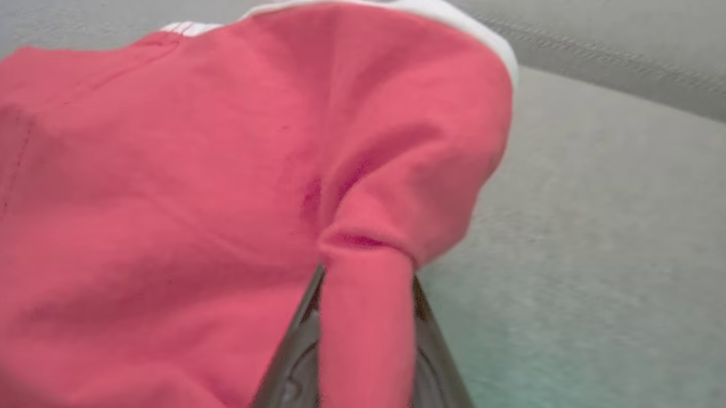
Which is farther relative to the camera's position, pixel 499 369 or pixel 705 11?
pixel 705 11

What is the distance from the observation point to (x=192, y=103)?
116 mm

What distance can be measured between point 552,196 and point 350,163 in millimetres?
120

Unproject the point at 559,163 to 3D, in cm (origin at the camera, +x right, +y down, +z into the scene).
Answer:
(8.8, -1.8, 19.9)

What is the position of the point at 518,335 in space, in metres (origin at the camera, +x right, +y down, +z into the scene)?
(0.048, 0.041, 0.134)

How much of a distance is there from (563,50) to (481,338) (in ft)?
1.12

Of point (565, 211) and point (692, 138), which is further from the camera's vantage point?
point (692, 138)

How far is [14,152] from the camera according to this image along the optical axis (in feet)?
0.36

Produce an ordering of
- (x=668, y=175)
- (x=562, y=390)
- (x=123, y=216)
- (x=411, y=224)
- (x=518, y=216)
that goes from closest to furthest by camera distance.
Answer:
(x=411, y=224) < (x=123, y=216) < (x=562, y=390) < (x=518, y=216) < (x=668, y=175)

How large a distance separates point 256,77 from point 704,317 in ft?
0.54

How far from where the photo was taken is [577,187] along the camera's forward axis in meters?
0.19

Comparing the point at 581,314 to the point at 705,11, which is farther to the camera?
the point at 705,11

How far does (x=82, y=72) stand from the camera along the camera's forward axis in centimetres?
12.5

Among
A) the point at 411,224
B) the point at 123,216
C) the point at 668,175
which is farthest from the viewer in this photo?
the point at 668,175

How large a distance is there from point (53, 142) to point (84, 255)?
0.03 meters

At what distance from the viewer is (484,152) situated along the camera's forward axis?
0.285 feet

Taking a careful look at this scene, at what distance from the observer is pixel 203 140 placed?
112 millimetres

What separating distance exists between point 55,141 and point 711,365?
197 mm

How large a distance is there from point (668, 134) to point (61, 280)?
0.27 meters

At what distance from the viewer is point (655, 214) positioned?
18.0cm

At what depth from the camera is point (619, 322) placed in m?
0.14

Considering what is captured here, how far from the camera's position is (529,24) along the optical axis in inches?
15.75

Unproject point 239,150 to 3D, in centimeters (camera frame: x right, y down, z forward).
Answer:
(-3.1, -1.4, 11.2)
